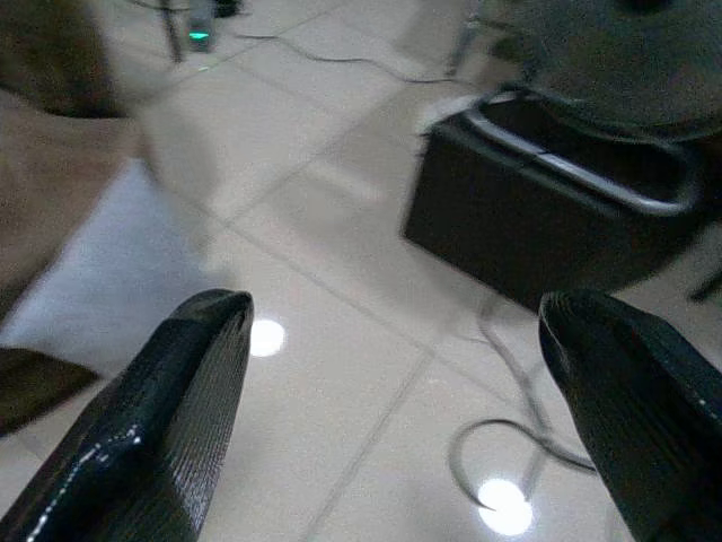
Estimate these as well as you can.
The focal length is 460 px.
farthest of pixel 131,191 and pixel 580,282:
Pixel 580,282.
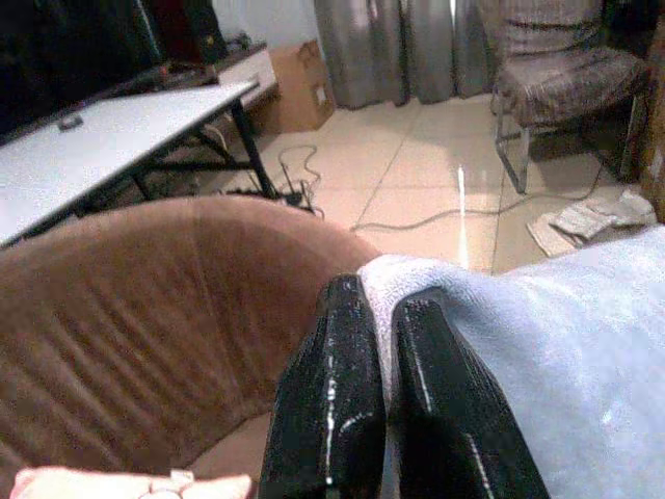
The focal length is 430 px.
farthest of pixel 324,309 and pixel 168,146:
Pixel 168,146.
